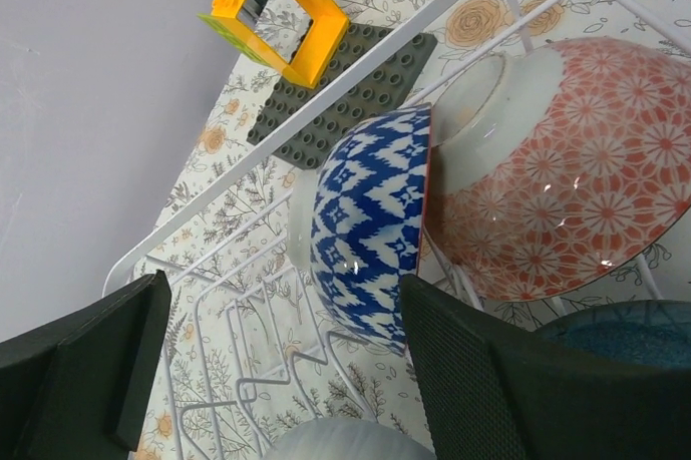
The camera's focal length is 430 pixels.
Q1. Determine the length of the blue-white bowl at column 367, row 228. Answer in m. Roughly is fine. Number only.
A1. 0.09

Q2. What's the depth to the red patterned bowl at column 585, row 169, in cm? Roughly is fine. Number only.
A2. 13

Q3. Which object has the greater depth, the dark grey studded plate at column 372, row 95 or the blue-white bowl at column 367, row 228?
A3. dark grey studded plate

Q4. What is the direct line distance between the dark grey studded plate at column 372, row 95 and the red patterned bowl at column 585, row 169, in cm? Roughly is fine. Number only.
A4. 21

